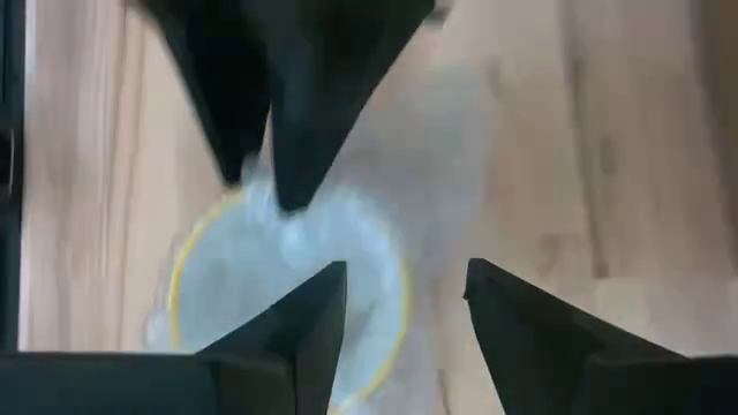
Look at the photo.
What's the distance to the spot at 278,50 from the camera position? Measure in inches.
roughly 4.1 inches

Estimate the distance between the camera and the spot at 346,249. Measure in inches.
roughly 5.9 inches

Say which is more distant from the camera: the spot at 640,62 or the spot at 371,69.
the spot at 640,62

How far is the spot at 716,326 to the spot at 649,295? Measure in inches.
roughly 1.8 inches

In this picture, how far from the camera is the spot at 716,326? Measure in inches.
roughly 9.6 inches

